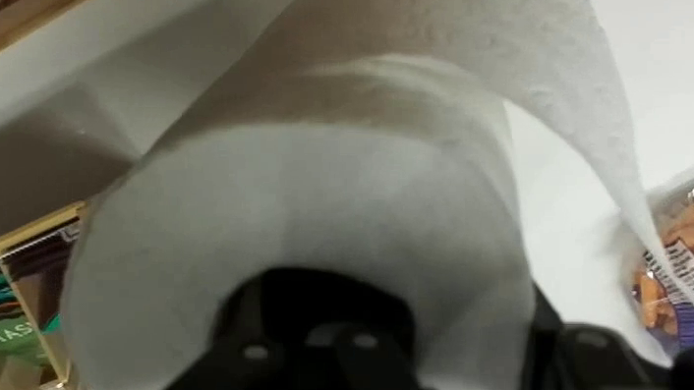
The range from the camera to the point at x=107, y=335 is 15.4 cm.
The point at x=330, y=241 sits 14.0 cm from the camera.
Weighing the point at x=389, y=375 against the point at x=99, y=305 for camera distance, the nearer is the point at x=389, y=375.
The range from the camera to the point at x=281, y=256 is 14.2 cm.
The point at x=224, y=262 appears at a camera distance of 14.4 cm.
The camera is separated from the point at x=374, y=121 by 13.4 cm.
